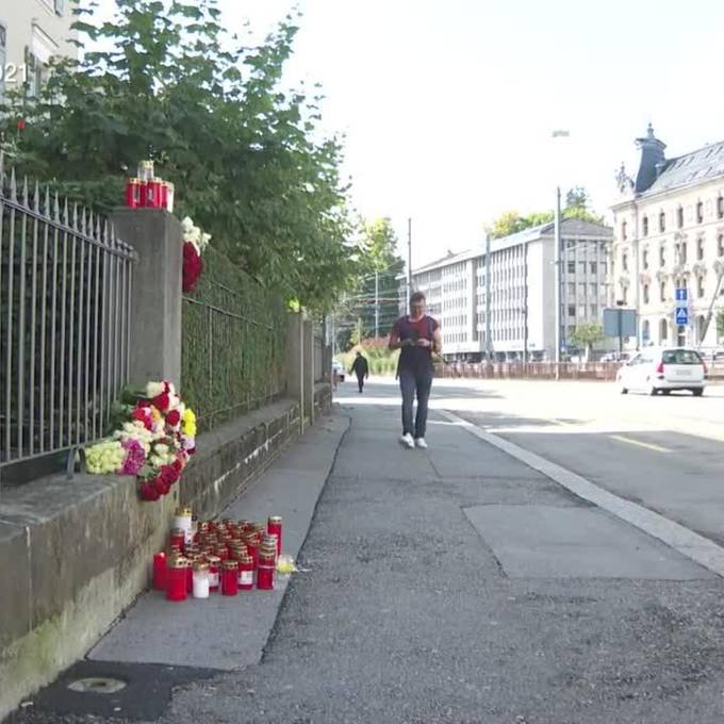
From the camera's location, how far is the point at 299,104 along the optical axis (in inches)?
384

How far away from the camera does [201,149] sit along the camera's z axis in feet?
27.8

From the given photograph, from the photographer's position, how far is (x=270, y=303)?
11633mm

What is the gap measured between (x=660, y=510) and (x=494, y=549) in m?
2.30

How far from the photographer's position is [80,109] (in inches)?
318

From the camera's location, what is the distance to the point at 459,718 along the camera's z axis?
3268 millimetres

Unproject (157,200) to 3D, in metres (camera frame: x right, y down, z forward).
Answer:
(-1.15, -0.91, 5.48)

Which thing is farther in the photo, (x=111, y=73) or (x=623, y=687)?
(x=111, y=73)

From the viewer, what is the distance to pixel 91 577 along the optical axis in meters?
3.85

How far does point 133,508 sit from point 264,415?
5630mm

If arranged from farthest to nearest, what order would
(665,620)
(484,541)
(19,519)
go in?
(484,541)
(665,620)
(19,519)

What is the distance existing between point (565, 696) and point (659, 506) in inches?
186

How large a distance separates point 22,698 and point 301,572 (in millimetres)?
2281

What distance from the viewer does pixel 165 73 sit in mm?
8852

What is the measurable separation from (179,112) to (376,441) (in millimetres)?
6182

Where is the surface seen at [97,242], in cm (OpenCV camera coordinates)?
(-123, -56, 453)

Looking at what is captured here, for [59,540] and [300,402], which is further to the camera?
[300,402]

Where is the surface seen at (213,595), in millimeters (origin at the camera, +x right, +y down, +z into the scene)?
(-728, 1146, 4777)

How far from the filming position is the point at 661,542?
631cm

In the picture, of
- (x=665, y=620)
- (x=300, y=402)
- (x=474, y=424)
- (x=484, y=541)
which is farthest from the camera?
(x=474, y=424)

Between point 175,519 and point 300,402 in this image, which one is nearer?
point 175,519

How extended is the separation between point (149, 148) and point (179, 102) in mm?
519

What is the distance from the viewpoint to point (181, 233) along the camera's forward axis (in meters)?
5.72
